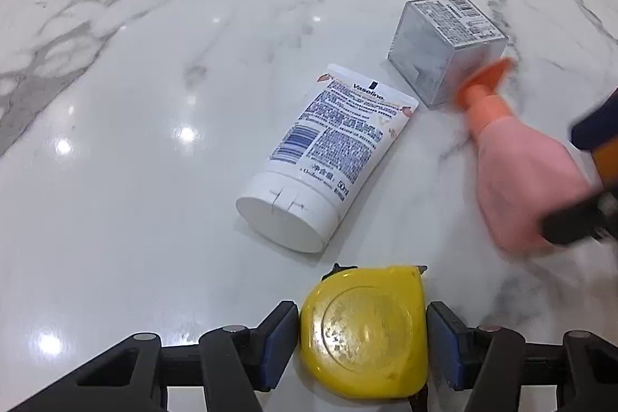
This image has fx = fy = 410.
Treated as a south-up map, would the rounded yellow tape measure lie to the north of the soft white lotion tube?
yes
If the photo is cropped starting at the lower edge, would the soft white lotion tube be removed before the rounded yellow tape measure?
no
